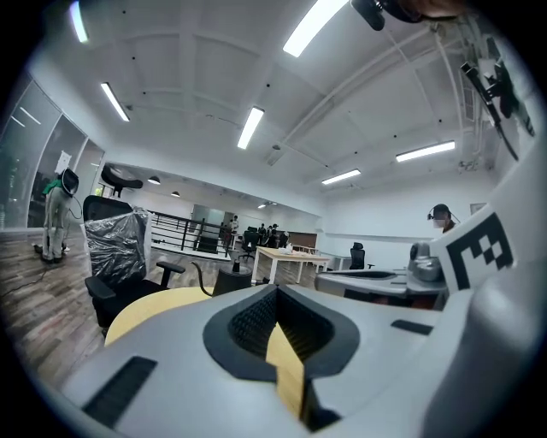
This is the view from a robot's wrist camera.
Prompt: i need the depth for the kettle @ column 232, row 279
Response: approx. 0.34 m

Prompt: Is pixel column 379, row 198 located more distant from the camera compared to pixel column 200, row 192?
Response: no

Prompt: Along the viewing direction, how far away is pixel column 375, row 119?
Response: approx. 1.71 m

